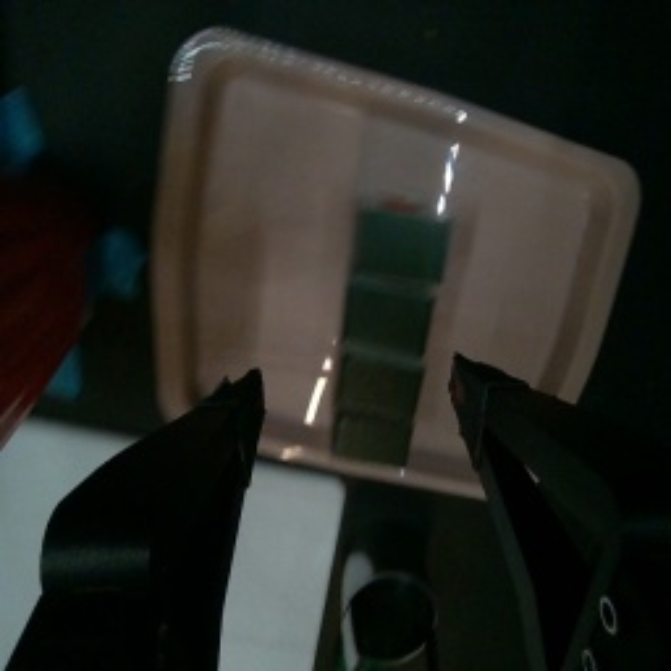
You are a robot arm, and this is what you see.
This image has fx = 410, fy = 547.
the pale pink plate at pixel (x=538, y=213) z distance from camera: 0.199 m
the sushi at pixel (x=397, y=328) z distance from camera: 0.194 m
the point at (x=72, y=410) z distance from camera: 0.224 m
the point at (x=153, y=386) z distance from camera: 0.220 m
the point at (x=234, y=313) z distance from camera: 0.208 m
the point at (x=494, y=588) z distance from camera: 0.272 m
